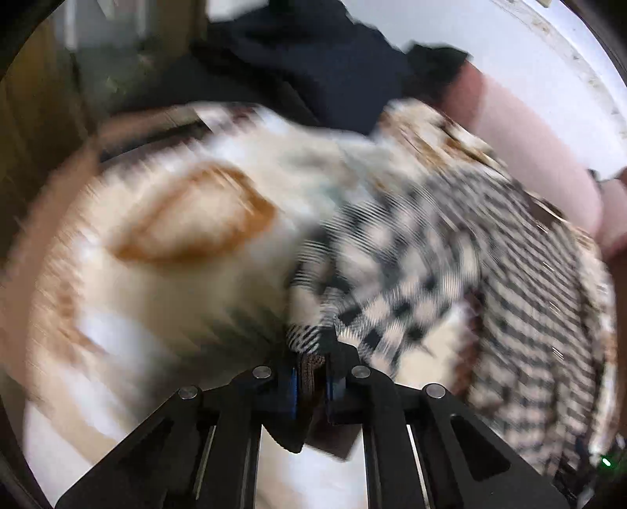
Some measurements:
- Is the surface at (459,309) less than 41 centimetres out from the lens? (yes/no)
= yes
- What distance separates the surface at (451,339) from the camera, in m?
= 0.180
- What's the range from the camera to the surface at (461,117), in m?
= 0.424
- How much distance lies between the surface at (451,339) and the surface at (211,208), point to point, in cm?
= 24.2
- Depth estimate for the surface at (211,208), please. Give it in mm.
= 197
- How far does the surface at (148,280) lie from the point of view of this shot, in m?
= 0.160
